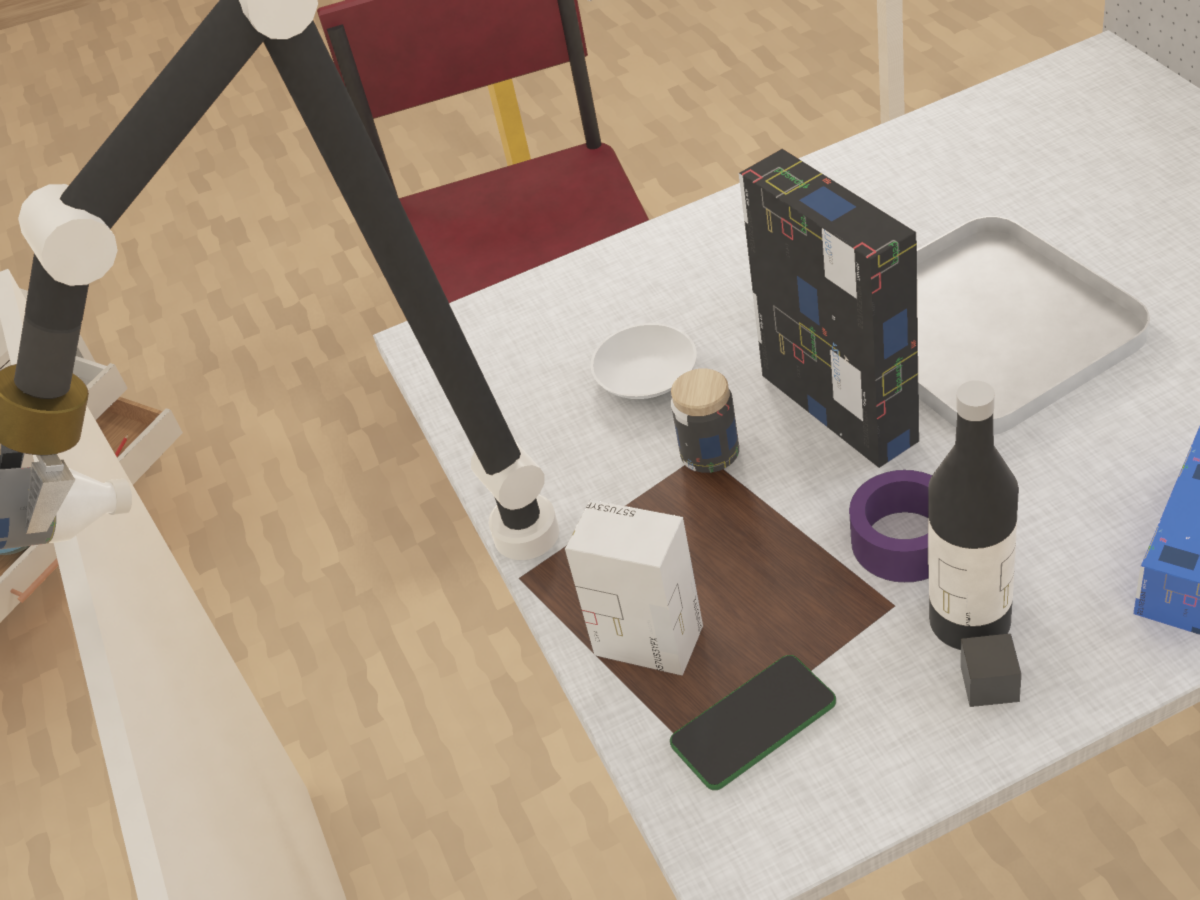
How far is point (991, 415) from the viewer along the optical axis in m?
1.201

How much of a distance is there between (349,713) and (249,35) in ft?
5.193

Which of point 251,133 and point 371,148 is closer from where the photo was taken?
point 371,148

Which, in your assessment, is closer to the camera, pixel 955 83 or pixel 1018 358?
pixel 1018 358

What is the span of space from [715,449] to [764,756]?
0.359 meters

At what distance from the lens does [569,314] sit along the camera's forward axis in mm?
1816

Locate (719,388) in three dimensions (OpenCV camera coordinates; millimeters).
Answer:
(124, -64, 1533)

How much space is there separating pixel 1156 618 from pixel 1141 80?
89.8cm

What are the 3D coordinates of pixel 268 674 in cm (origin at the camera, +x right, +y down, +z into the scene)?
(-57.1, 38.7, 254.2)

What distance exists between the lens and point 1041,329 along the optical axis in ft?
5.442

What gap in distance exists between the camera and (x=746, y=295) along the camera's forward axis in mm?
1786

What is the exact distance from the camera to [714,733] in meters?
1.355

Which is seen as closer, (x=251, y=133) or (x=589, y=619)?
(x=589, y=619)

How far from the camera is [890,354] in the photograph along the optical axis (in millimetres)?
1457

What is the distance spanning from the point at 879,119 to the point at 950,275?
1.735 metres

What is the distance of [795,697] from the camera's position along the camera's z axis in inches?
53.86

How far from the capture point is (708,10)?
3.835 metres
